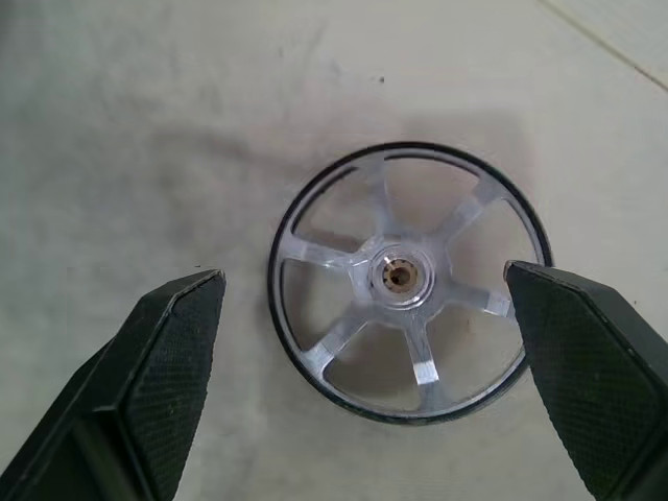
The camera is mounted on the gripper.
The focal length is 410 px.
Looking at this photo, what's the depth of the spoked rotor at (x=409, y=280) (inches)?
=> I'd say 5 inches.
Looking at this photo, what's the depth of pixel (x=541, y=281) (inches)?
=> I'd say 3 inches.
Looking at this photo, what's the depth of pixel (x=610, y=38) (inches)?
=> I'd say 7 inches.
